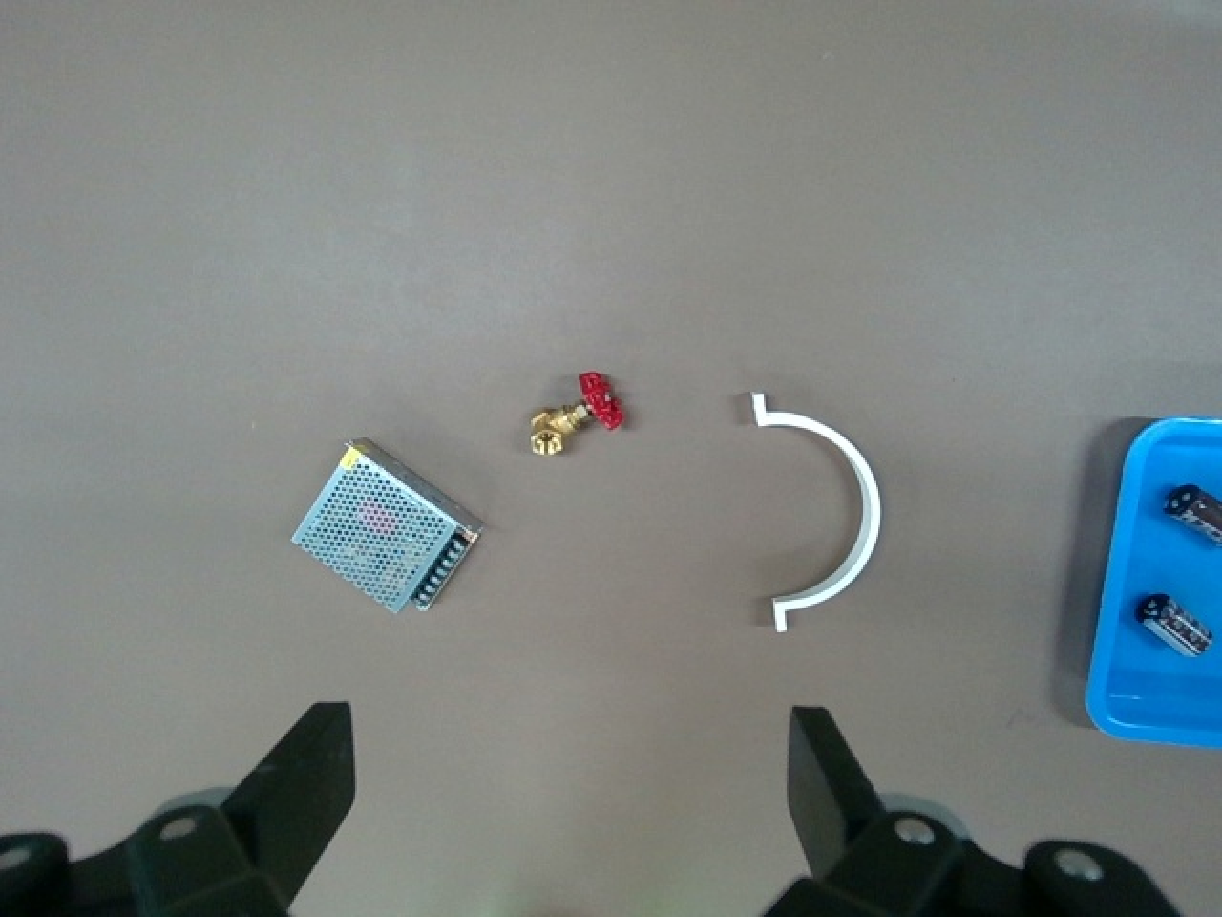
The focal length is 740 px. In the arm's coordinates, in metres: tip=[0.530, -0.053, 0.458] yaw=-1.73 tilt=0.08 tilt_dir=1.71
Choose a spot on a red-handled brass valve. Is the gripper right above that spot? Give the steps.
Red-handled brass valve: pixel (554, 425)
Spot straight below the gripper: (645, 479)
Gap right in the image ~ -0.071 m
Gap up in the image ~ 0.048 m
Image right, in the arm's axes = (cos(yaw), sin(yaw)) = (cos(-1.73), sin(-1.73)) = (-0.159, -0.987)
Image up, in the arm's axes = (-sin(yaw), cos(yaw)) = (0.987, -0.159)
Move = gap right * image right + gap up * image up = -0.071 * (-0.159, -0.987) + 0.048 * (0.987, -0.159) = (0.059, 0.062) m
Target = tip + move = (0.530, -0.053) + (0.059, 0.062) = (0.589, 0.009) m
Length of the move = sqrt(0.059**2 + 0.062**2) = 0.086 m
Lined up (within 0.02 m)? 0.086 >= 0.02, so no
